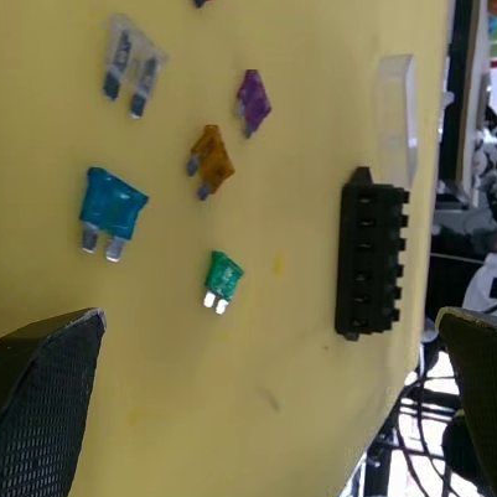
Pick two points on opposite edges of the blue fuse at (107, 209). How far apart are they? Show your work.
Real size ~ 1.9 cm
Endpoints: (89, 252), (120, 180)
Apparent size = sqrt((120 - 89)**2 + (252 - 180)**2) = 78 px
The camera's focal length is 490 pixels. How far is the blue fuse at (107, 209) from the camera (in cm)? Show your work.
Distance = focal length * real size / apparent size = 490 * 1.9 / 78 = 11.9 cm
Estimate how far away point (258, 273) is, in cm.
19.1
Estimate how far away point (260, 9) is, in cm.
17.5
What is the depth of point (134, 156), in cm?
12.2
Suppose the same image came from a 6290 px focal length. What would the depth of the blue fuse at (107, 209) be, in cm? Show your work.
Distance = focal length * real size / apparent size = 6290 * 1.9 / 78 = 153.2 cm
